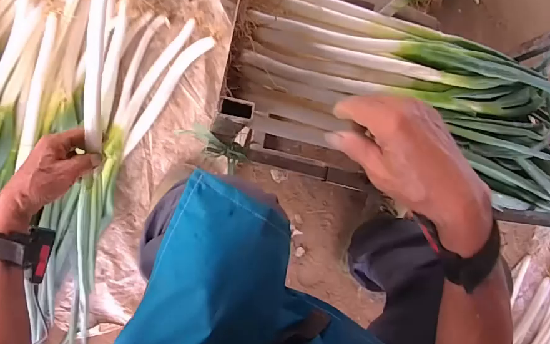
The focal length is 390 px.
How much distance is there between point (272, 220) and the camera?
33.8 cm

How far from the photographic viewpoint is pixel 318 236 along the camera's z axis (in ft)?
2.703

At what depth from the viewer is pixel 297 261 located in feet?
2.676

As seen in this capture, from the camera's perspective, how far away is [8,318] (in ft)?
0.986

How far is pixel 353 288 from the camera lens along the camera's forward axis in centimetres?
84.2

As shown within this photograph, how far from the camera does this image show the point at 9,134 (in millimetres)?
571

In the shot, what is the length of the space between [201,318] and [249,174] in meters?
0.487

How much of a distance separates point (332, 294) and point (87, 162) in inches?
24.77

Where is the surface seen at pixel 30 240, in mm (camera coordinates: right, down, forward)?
(-274, 85, 373)

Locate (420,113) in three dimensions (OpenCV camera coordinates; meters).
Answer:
(0.118, -0.042, 0.287)

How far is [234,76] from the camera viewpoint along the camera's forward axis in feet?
1.770

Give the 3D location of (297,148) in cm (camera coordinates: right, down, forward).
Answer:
(4.7, -4.8, 81.1)

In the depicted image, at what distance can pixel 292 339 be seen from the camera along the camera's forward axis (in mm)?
472

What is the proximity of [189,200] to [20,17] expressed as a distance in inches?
22.11

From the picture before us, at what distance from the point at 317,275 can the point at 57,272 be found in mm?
544

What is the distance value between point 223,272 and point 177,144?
484 millimetres

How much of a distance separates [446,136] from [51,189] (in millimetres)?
391

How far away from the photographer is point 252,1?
51.7 cm
